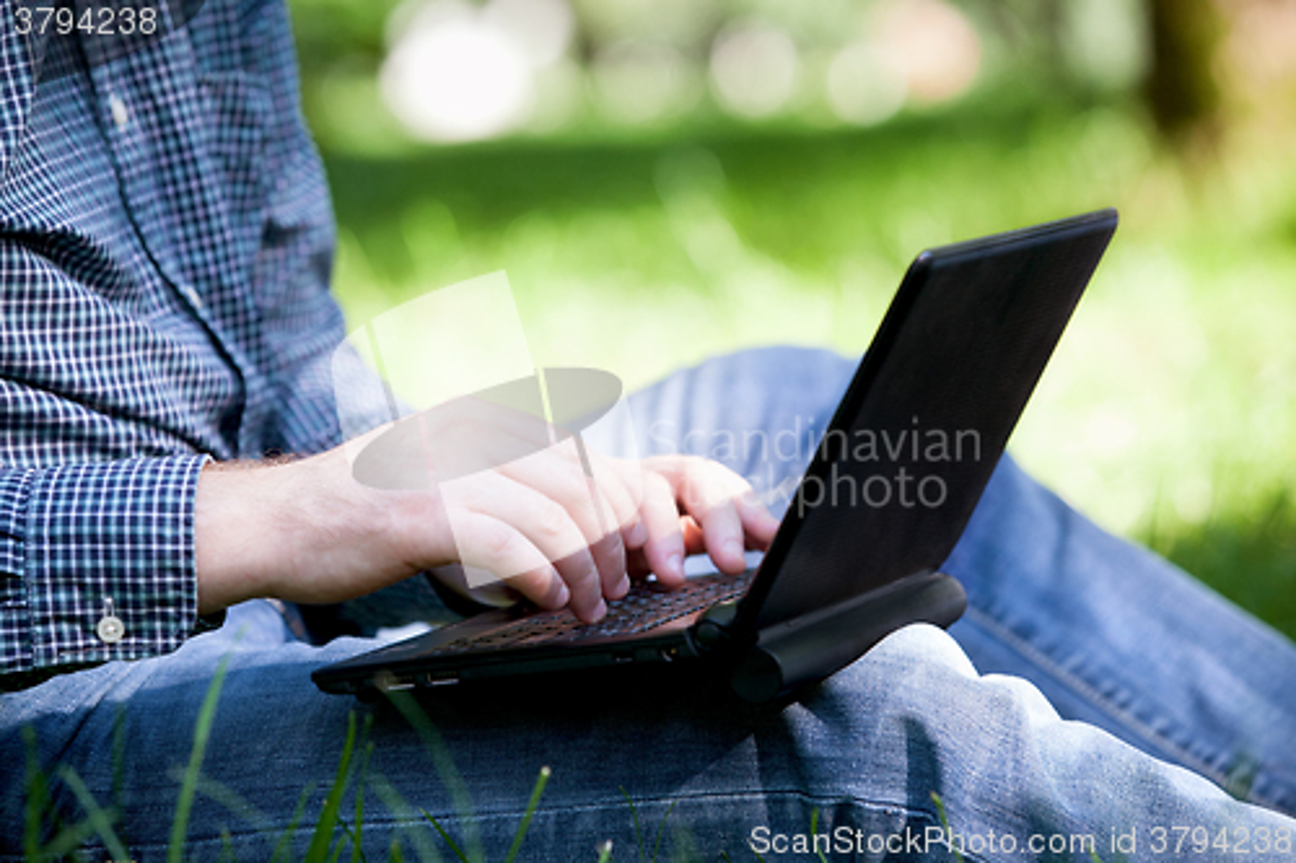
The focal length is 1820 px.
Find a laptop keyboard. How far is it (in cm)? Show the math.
Position in the image: (615, 620)
Edges: (426, 654), (750, 581)
Apparent size = √((750 - 426)² + (654 - 581)²) = 332 px
Physical size ≈ 11.5 cm
Distance = focal length × physical size / apparent size = 1820 × 11.5 / 332 = 63.0 cm
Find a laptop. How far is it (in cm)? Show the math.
Position in the image: (841, 498)
Edges: (335, 693), (1113, 226)
Apparent size = √((1113 - 335)² + (693 - 226)²) = 907 px
Physical size ≈ 28.8 cm
Distance = focal length × physical size / apparent size = 1820 × 28.8 / 907 = 57.8 cm
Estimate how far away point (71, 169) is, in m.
0.704
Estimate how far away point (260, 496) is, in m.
0.609
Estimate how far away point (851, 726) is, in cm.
57.7
